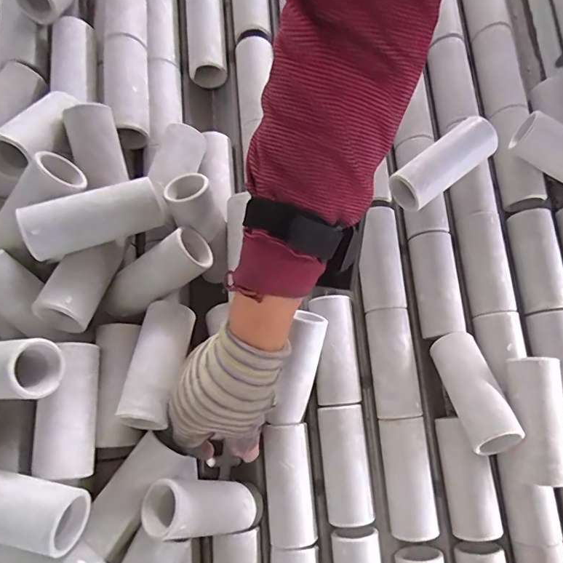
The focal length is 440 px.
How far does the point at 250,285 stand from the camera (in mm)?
290

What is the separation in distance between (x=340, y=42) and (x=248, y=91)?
10.00 inches

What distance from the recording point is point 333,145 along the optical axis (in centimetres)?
26.2

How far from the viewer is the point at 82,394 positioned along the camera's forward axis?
330mm

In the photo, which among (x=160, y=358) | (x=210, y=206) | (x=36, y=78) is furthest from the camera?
(x=36, y=78)

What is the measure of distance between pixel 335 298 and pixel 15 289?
26.5 centimetres

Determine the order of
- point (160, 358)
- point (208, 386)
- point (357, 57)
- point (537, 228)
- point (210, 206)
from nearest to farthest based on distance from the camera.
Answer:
point (357, 57), point (208, 386), point (160, 358), point (210, 206), point (537, 228)

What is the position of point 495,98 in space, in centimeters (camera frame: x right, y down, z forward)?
(22.8, -19.4, 46.4)

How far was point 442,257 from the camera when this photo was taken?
0.414m

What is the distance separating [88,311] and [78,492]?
0.133 metres

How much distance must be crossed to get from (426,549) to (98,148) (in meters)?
0.456

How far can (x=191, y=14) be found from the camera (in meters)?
0.501

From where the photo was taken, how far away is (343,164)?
0.888 feet

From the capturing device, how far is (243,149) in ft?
1.541

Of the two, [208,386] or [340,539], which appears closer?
[208,386]

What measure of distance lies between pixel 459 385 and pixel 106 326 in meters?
0.303

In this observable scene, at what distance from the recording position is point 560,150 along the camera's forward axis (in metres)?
0.397

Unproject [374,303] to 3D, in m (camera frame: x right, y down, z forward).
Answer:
(0.088, 0.021, 0.406)

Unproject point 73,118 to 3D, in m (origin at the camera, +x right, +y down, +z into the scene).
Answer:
(-0.178, -0.139, 0.390)

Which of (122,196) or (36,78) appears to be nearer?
(122,196)

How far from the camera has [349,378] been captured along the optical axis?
0.389m

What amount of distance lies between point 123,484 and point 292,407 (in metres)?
0.147

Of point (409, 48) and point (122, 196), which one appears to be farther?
point (122, 196)
